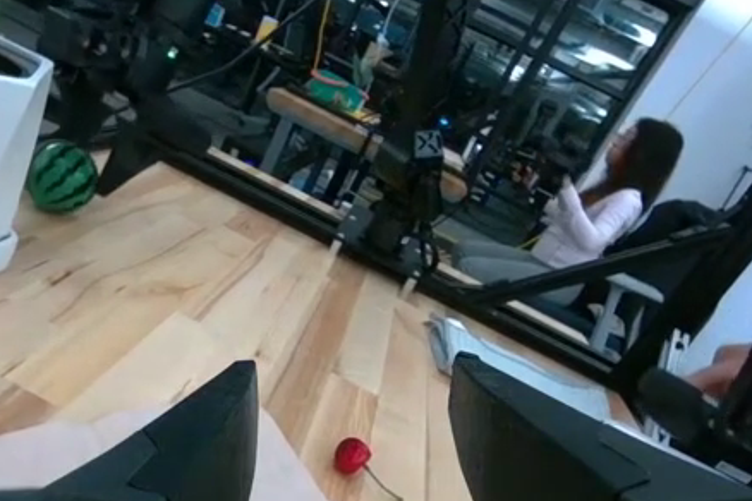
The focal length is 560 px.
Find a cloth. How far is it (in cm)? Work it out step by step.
Pixel: (452, 340)
Edges: (430, 337), (605, 420)
Span in the image = sqrt((605 - 430)^2 + (420 - 337)^2) = 194 px
Real span ≈ 19.4 cm
Depth = focal length * real span / span in the image = 560 * 19.4 / 194 = 56.0 cm
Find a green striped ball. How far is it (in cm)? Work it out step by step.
Pixel: (62, 175)
Edges: (61, 141), (61, 213)
Span in the image = 213 - 141 = 72 px
Real span ≈ 6.3 cm
Depth = focal length * real span / span in the image = 560 * 6.3 / 72 = 49.0 cm
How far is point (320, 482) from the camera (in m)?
0.34
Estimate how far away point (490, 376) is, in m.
0.09
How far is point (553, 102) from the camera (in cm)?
361.7
